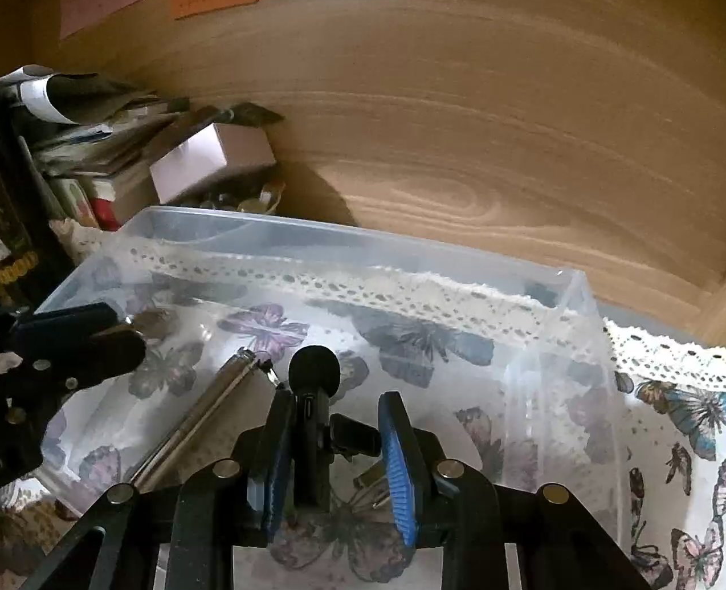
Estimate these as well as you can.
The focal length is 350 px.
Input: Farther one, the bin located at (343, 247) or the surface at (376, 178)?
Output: The surface at (376, 178), it's more distant.
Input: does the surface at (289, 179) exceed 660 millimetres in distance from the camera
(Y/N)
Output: N
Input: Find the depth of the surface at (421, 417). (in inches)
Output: 7 inches, roughly.
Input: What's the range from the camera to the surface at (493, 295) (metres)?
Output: About 0.22 metres from the camera.
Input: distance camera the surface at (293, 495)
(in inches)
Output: It's 4 inches away.
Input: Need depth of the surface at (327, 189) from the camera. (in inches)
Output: Approximately 11 inches.
